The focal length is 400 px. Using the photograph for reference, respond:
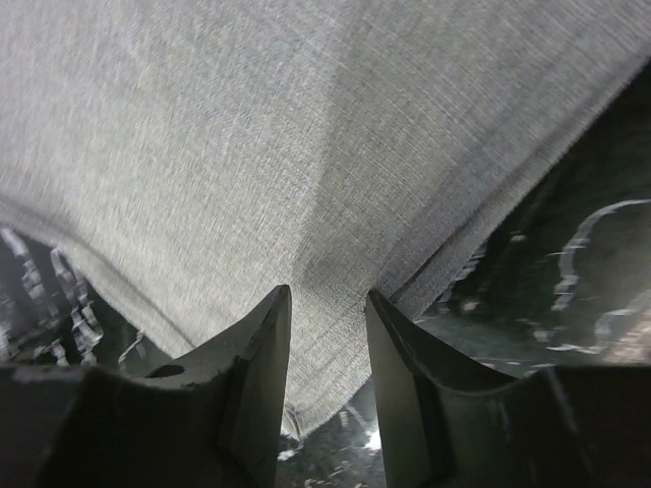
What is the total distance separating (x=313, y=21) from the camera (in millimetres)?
119

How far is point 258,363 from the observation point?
0.091 metres

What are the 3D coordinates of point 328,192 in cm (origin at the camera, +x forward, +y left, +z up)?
(14.0, 0.1, 1.9)

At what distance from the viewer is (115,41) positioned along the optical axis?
0.501 feet

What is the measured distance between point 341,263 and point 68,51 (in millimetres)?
147

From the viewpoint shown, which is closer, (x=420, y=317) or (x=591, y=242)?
(x=591, y=242)

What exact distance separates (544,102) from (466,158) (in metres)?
0.024

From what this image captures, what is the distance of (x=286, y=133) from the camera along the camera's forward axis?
138 millimetres

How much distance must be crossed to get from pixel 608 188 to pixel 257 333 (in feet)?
0.326

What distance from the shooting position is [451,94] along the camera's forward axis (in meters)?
0.110

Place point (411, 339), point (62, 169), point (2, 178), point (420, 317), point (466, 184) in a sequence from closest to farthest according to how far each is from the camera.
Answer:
point (411, 339), point (466, 184), point (420, 317), point (62, 169), point (2, 178)

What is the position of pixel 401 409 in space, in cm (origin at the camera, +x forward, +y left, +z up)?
(8.0, -1.4, -3.2)

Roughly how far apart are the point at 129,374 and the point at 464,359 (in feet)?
0.859

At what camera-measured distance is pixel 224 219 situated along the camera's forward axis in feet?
0.545

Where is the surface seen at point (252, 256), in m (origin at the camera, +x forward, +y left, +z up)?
(0.168, 0.032, -0.004)

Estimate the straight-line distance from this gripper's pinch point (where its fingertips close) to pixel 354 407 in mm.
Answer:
67

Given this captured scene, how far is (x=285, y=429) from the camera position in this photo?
21.1 centimetres

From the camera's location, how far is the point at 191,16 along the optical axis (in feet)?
0.443

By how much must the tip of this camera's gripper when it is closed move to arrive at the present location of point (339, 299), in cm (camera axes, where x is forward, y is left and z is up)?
(0.8, -0.6, -0.1)

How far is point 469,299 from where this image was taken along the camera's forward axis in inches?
5.35

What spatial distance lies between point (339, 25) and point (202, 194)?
86mm

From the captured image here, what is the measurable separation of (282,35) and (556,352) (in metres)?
0.136

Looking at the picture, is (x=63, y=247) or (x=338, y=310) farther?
(x=63, y=247)

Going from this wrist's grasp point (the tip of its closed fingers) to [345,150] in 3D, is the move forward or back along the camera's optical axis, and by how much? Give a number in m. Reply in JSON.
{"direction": "back", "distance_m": 0.018}

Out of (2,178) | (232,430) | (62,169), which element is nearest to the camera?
(232,430)

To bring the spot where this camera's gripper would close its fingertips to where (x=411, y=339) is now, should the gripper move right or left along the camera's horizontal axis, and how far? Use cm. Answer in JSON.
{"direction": "right", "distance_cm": 2.1}
